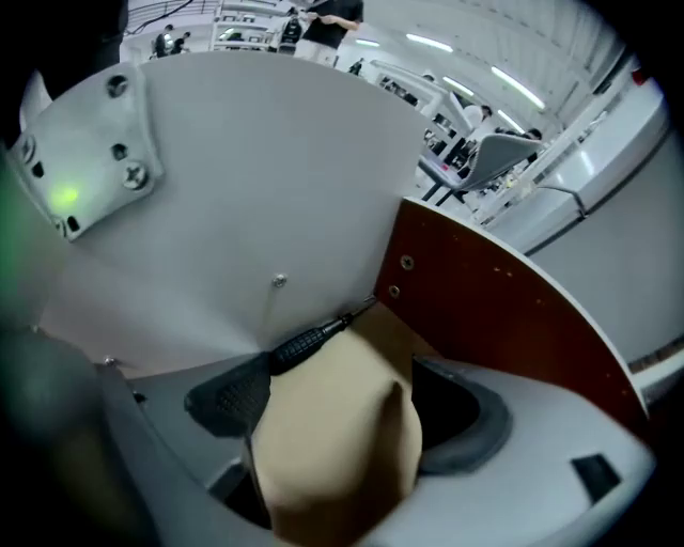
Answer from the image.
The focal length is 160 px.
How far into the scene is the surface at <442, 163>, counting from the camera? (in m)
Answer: About 0.636 m.
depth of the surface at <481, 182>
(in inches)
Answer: About 17.7 in.
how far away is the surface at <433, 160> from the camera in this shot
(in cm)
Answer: About 63.5 cm.
